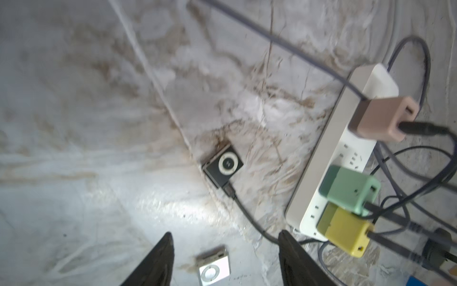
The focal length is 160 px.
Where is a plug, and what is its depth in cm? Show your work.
Position in the image: (378, 116)
Endpoints: (382, 140), (384, 98)
Apparent span = sqrt((384 - 382)^2 + (140 - 98)^2) = 42 px
Actual span ≈ 4.6 cm
Distance = focal length * actual span / apparent span = 160 * 4.6 / 42 = 17.5 cm
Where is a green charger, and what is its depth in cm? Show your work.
Position in the image: (350, 188)
Endpoints: (341, 206), (357, 171)
Apparent span = sqrt((357 - 341)^2 + (206 - 171)^2) = 38 px
Actual span ≈ 4.3 cm
Distance = focal length * actual span / apparent span = 160 * 4.3 / 38 = 18.1 cm
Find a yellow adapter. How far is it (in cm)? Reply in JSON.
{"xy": [340, 225], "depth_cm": 20.5}
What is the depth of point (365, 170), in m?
0.283
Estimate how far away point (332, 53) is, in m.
0.216
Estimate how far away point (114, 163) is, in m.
0.149
